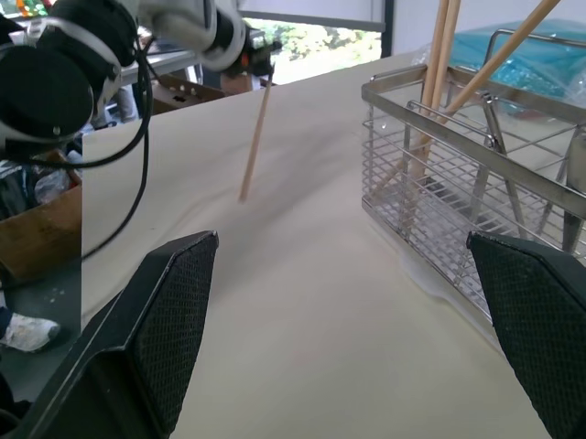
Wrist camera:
Of the spot at pixel [453, 82] and the spot at pixel [272, 181], the shallower in depth is the spot at pixel [453, 82].
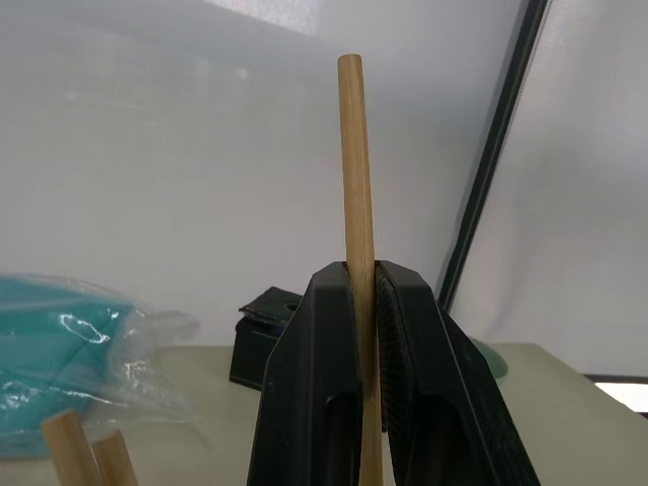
Of the spot at pixel [301, 315] and the spot at pixel [352, 278], the shallower in depth is the spot at pixel [301, 315].
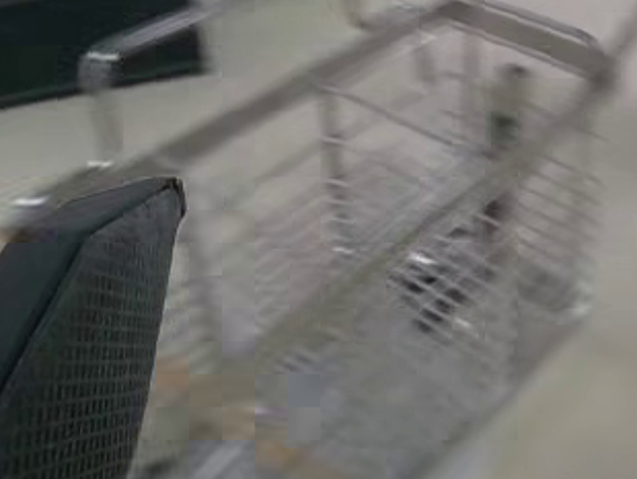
Of the spot at pixel [541, 428] and the spot at pixel [576, 105], the shallower in depth is the spot at pixel [576, 105].
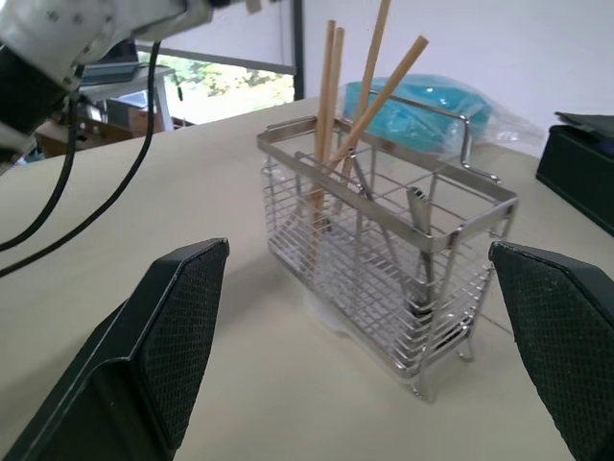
Of the spot at pixel [562, 175] and the spot at pixel [83, 27], the shallower in depth is the spot at pixel [83, 27].
